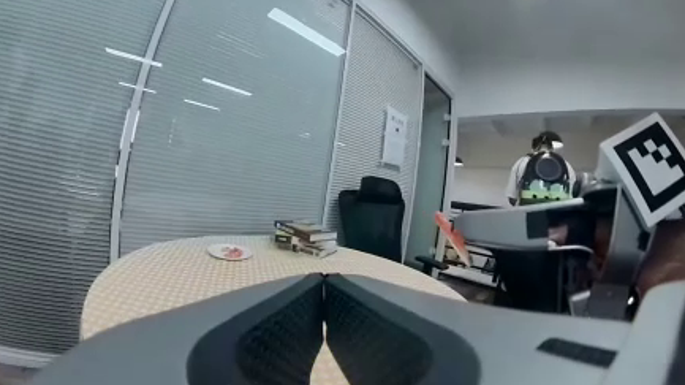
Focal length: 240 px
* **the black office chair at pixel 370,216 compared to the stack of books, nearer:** The stack of books
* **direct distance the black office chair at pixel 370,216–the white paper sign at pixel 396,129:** 32.4 inches
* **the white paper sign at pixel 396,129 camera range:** 76.3 inches
